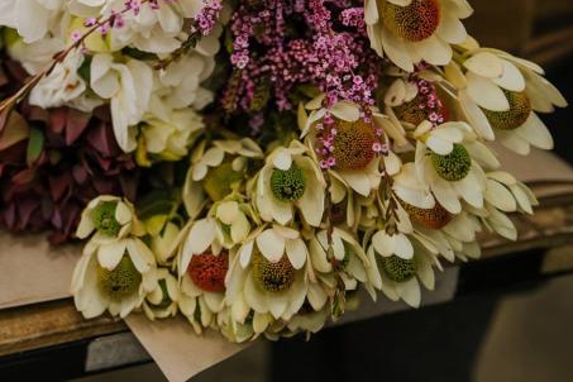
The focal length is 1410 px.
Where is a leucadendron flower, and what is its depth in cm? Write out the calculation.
Location: (504, 96)
Edges: (458, 57), (552, 142)
Size in the image = √((552 - 458)² + (142 - 57)²) = 127 px
Real size ≈ 6.6 cm
Distance from the camera = focal length · real size / size in the image = 1410 · 6.6 / 127 = 73.3 cm
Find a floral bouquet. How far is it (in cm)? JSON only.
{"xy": [168, 48], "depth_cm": 73.8}
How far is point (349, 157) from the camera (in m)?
0.729
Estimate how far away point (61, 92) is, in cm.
76.1
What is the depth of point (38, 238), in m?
0.818
